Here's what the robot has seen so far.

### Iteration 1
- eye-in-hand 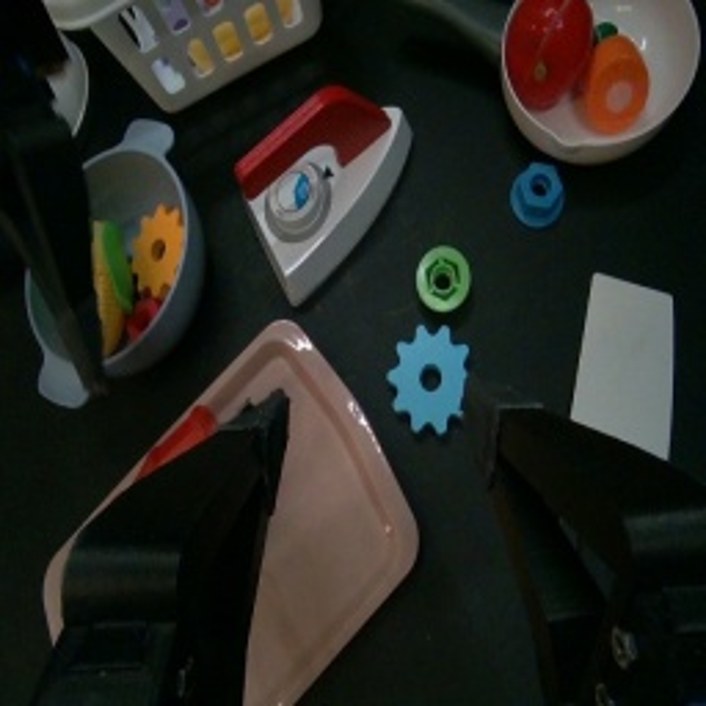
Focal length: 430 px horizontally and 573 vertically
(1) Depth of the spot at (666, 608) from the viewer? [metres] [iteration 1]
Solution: 0.069

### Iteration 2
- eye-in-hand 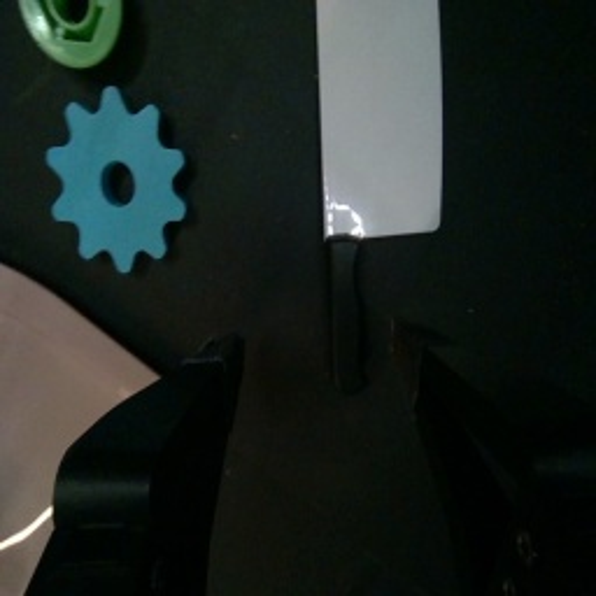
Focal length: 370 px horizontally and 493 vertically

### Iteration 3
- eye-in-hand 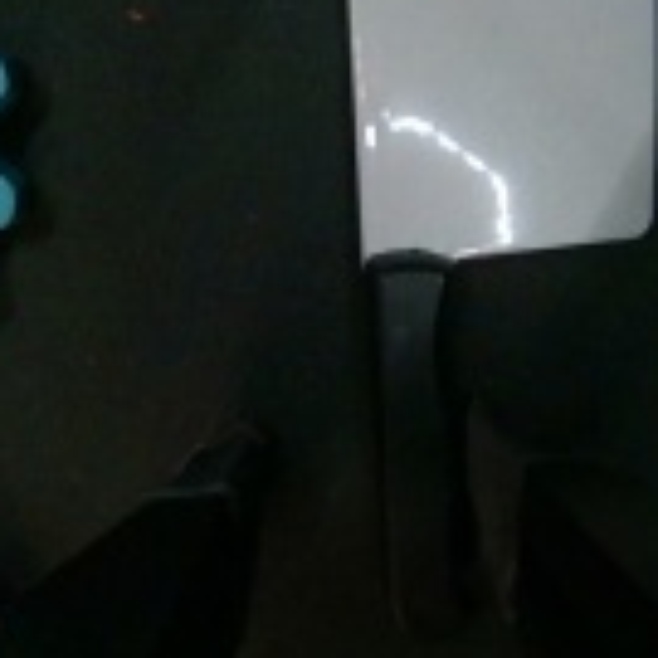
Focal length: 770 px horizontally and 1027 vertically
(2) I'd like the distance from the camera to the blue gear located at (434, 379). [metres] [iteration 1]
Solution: 0.287
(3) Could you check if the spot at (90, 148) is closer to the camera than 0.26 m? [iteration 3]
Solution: yes
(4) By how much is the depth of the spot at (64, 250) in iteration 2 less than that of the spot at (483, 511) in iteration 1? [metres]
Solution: 0.095
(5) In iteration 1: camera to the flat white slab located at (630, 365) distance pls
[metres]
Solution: 0.266
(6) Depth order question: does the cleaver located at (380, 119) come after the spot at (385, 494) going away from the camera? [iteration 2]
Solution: no
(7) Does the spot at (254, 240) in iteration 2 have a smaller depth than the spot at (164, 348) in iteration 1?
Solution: yes
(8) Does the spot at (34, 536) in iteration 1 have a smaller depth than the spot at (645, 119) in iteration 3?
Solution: no
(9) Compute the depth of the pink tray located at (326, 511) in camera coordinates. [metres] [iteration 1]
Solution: 0.276
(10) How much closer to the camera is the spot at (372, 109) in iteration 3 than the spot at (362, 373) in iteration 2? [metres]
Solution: 0.046
